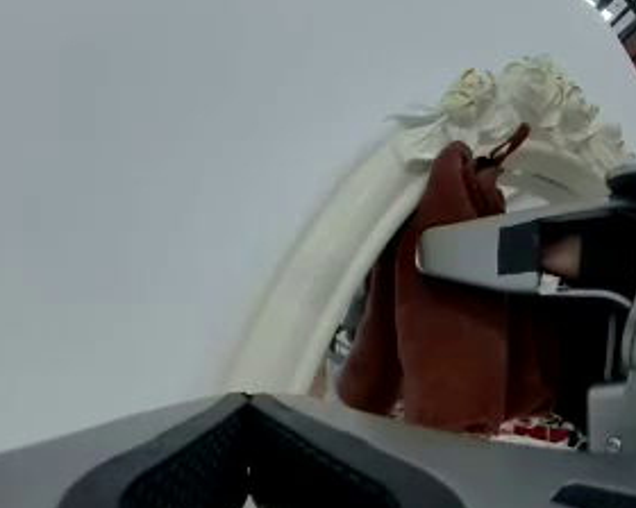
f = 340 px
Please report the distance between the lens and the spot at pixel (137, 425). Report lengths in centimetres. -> 7.8
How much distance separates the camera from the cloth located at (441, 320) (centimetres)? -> 16.4
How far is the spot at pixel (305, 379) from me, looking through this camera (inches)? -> 6.3
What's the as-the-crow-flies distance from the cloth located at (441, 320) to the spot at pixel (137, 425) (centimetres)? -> 13.7
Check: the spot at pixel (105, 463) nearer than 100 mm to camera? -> yes
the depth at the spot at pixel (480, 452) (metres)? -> 0.076
